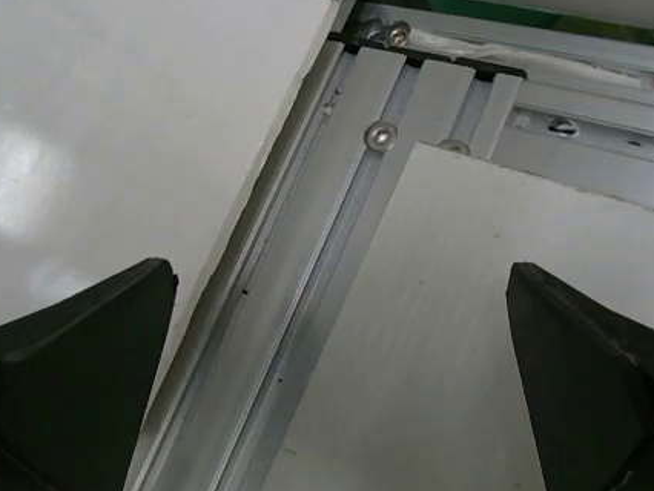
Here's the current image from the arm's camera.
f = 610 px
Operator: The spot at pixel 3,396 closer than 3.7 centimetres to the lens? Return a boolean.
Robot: false
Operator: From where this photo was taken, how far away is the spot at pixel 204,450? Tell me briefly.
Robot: Maybe 20.7 centimetres.
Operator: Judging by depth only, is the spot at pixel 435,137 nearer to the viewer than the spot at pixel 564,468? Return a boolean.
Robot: false
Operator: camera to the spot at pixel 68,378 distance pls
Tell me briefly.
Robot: 10.3 centimetres, roughly.
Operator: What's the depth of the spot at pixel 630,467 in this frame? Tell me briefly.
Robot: Approximately 8.1 centimetres.
